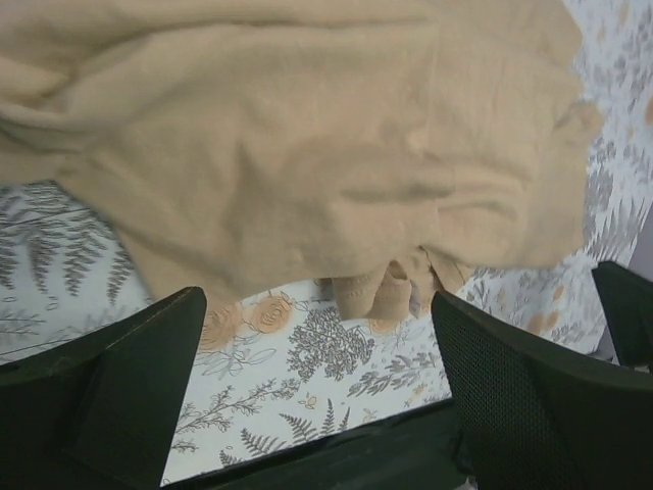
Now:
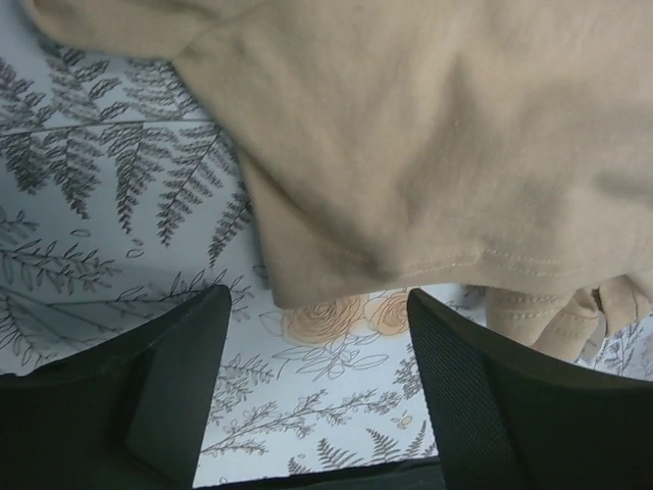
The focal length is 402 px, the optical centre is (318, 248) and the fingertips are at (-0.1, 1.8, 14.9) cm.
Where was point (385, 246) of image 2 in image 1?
[229, 265]
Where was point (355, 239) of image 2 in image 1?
[207, 264]
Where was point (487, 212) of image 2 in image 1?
[286, 229]
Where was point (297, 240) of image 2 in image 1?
[169, 274]
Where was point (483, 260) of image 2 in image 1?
[304, 261]
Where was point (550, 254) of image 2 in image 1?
[343, 247]
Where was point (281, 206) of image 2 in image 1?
[151, 254]
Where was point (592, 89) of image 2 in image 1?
[331, 142]
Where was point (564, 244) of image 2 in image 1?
[349, 238]
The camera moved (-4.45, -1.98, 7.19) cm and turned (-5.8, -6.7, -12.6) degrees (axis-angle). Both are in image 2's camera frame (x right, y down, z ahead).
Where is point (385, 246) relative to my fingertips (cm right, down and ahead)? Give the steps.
In image 1: (229, 265)
Lens distortion: small
Without the rotation = (229, 265) rotated by (5.8, 6.7, 12.6) degrees = (280, 210)
Shift in x = 280 − 385 = -105 px
Pixels from centre = 280 − 318 = -38 px
Depth = (focal length × move right − pixels from centre × move ahead) / shift = (402 × (-4.45) − (-38) × 7.19) / (-105) = (-1788.9 − (-273.22)) / (-105) = -1515.68 / (-105) = 14.4 cm
Right of the camera = (x − centre x) × depth / focal length = (385 − 318) × 14.4 / 402 = 2.4 cm
Down from the camera = (y − centre y) × depth / focal length = (246 − 248) × 14.4 / 402 = -0.1 cm
From the fingertips = (right, down, depth) − fingertips = (2.4, -0.1, 14.4) − (-0.1, 1.8, 14.9) = (2.5, -1.9, -0.5) cm
Is that point where the fingertips would close? maybe
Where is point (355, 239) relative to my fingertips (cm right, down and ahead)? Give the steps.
In image 1: (207, 264)
Lens distortion: small
Without the rotation = (207, 264) rotated by (5.8, 6.7, 12.6) degrees = (259, 205)
Shift in x = 259 − 355 = -96 px
Pixels from centre = 259 − 318 = -59 px
Depth = (focal length × move right − pixels from centre × move ahead) / shift = (402 × (-4.45) − (-59) × 7.19) / (-96) = (-1788.9 − (-424.21)) / (-96) = -1364.69 / (-96) = 14.2 cm
Right of the camera = (x − centre x) × depth / focal length = (355 − 318) × 14.2 / 402 = 1.3 cm
Down from the camera = (y − centre y) × depth / focal length = (239 − 248) × 14.2 / 402 = -0.3 cm
From the fingertips = (right, down, depth) − fingertips = (1.3, -0.3, 14.2) − (-0.1, 1.8, 14.9) = (1.4, -2.1, -0.7) cm
Is that point where the fingertips would close? no
